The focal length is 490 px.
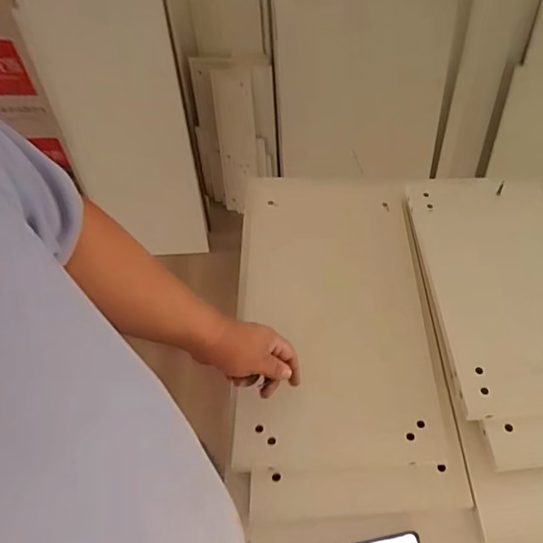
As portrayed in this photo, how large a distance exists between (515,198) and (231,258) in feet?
4.092

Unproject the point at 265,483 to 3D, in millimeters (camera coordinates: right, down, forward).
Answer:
(-1, 271, 631)

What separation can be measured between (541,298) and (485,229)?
0.166 m

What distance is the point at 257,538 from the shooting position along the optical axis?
60.2 cm

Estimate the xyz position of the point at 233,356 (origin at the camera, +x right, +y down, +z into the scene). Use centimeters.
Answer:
(-3.9, 10.2, 59.7)

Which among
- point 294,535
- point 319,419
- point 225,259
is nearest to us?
point 294,535

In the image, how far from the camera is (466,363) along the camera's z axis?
2.167 ft

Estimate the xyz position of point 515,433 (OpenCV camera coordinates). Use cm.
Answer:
(33.3, 22.0, 61.4)

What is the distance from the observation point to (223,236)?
76.87 inches

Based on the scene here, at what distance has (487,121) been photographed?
2.018 m

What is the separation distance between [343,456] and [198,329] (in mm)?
269

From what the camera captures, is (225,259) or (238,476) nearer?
(238,476)

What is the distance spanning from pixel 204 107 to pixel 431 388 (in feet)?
4.835

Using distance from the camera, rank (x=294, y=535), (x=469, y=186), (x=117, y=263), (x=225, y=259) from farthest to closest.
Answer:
(x=225, y=259) → (x=469, y=186) → (x=294, y=535) → (x=117, y=263)

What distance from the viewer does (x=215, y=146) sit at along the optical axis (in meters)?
1.905

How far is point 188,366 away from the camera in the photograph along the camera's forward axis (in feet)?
2.142

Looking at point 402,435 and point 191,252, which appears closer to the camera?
point 402,435

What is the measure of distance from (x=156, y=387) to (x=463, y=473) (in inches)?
17.59

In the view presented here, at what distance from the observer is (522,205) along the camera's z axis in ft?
2.800

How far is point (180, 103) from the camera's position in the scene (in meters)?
1.704

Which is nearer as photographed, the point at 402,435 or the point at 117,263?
the point at 117,263

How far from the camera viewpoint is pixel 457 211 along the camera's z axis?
2.776 feet

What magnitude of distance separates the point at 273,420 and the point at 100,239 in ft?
1.110
